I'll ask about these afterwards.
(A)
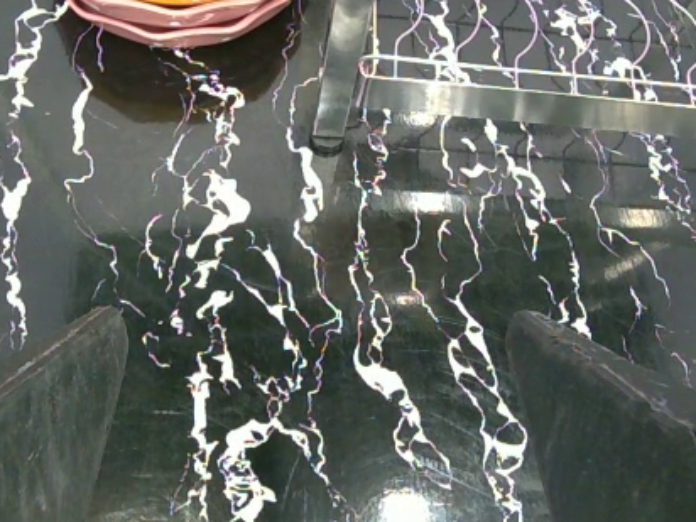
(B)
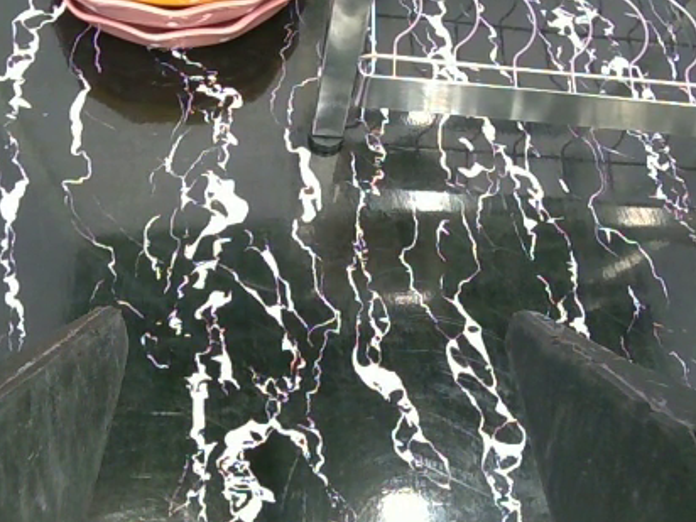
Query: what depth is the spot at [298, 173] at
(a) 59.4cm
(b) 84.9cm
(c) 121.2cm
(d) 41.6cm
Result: d
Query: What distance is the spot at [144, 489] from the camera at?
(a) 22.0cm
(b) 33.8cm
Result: b
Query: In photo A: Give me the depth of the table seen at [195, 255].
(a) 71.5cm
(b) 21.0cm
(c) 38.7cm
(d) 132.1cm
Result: c
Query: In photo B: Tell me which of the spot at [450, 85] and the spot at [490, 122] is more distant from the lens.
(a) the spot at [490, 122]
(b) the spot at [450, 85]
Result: a
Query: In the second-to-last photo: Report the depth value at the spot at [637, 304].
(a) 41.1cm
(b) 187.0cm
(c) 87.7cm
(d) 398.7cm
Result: a
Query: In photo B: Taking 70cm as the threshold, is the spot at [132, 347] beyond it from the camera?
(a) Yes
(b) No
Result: b
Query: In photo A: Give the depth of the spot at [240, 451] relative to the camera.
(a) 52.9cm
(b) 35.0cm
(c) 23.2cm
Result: b
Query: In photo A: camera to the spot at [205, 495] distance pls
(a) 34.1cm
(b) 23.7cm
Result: a
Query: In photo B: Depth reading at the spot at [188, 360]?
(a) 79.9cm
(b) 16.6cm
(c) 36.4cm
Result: c
